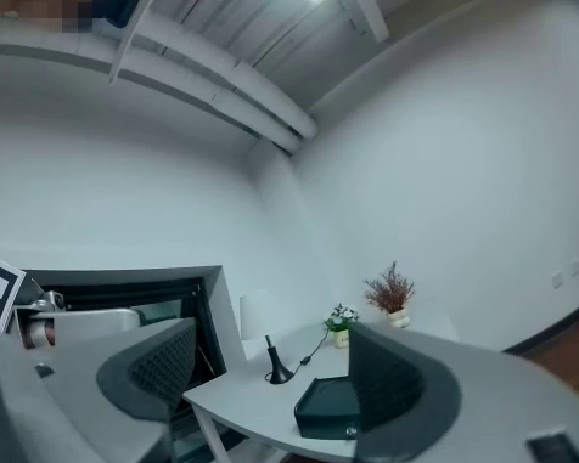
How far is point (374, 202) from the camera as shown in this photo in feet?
4.377

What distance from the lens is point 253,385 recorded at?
1.889 feet

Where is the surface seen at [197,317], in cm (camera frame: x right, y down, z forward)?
(-62.1, 59.9, 108.7)

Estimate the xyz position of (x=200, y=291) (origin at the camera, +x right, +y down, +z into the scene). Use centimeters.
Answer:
(-61.1, 41.5, 113.2)

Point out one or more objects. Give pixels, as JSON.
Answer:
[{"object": "green box", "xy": [324, 406]}]

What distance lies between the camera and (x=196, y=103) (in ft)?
3.890

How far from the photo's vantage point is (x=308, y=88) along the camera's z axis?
1525 mm

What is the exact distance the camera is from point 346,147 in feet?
4.781

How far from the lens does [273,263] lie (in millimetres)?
1455

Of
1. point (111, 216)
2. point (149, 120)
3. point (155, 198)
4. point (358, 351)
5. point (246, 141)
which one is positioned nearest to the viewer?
point (358, 351)

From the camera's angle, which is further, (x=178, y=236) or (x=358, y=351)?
(x=178, y=236)

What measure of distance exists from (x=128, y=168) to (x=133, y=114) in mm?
594

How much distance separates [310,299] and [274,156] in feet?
4.301

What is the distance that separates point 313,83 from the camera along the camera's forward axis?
149.2cm

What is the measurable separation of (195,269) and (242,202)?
2.428 feet

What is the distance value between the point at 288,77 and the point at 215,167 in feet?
3.730

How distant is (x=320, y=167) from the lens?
1.602 meters

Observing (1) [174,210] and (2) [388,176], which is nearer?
(1) [174,210]
